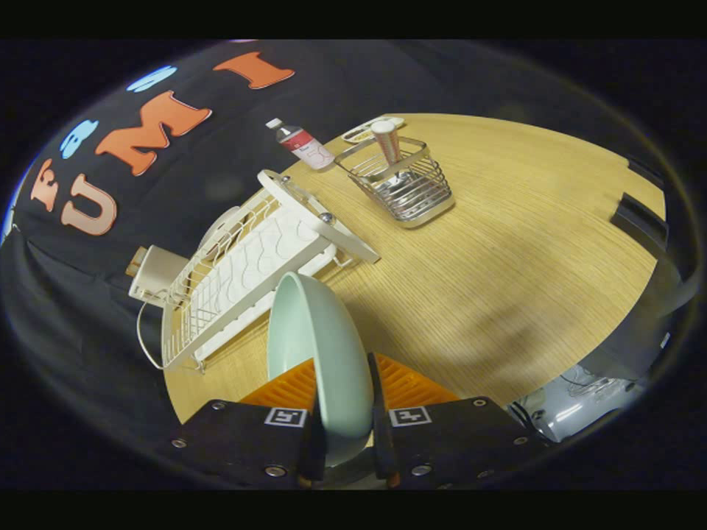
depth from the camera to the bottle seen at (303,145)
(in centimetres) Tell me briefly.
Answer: Around 46.0 centimeters.
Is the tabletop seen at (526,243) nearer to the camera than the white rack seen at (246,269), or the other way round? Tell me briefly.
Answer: The tabletop is closer.
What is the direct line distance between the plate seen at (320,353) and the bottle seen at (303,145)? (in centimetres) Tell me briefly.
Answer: Best guess: 51.2 centimeters.
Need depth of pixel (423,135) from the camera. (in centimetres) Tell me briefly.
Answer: 46.2 centimeters or so.
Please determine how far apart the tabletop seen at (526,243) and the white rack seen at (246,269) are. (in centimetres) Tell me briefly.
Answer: About 41.8 centimeters apart.
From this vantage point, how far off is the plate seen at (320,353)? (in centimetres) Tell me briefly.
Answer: The camera is 9.2 centimeters from the plate seen at (320,353).
